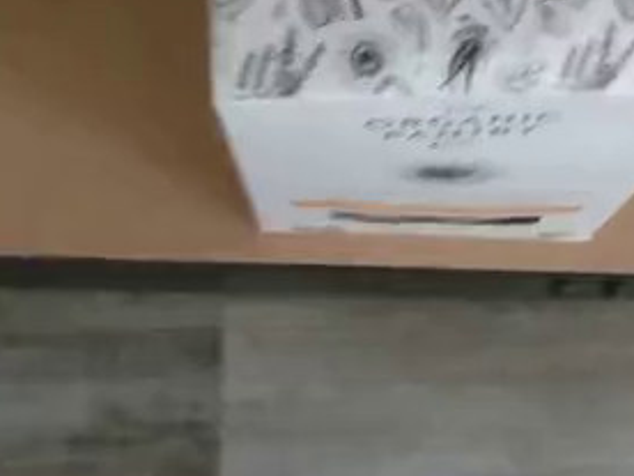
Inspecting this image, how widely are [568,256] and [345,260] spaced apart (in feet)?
0.267

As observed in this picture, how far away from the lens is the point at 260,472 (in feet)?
1.832

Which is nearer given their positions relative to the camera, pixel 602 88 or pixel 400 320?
pixel 602 88

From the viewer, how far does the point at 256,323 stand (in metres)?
0.570

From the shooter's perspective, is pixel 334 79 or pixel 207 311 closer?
pixel 334 79

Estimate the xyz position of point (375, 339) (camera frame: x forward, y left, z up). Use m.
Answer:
(0.567, -0.024, -0.041)

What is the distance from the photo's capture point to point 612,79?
0.321m

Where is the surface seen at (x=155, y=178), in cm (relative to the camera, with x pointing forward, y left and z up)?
(50.5, 5.8, 2.1)

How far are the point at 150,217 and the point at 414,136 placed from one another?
17.5 cm

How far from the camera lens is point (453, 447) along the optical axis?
0.558m

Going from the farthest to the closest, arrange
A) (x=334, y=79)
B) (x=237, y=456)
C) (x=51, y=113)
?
1. (x=237, y=456)
2. (x=51, y=113)
3. (x=334, y=79)

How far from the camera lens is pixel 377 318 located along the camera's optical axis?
569mm

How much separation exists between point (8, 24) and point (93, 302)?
0.393 ft

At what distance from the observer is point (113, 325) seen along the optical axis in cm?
57.1

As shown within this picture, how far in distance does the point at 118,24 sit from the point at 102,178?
56 millimetres

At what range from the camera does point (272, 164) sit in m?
0.387

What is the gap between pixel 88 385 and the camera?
1.860 feet

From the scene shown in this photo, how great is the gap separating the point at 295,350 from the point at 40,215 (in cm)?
12.2

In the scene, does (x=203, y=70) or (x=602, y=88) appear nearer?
(x=602, y=88)

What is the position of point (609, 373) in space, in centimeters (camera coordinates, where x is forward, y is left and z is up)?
(56.2, -12.1, -5.6)

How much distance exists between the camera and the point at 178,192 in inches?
19.83

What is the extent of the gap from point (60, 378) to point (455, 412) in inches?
6.33

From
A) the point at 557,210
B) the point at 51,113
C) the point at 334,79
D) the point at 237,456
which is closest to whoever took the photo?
the point at 334,79
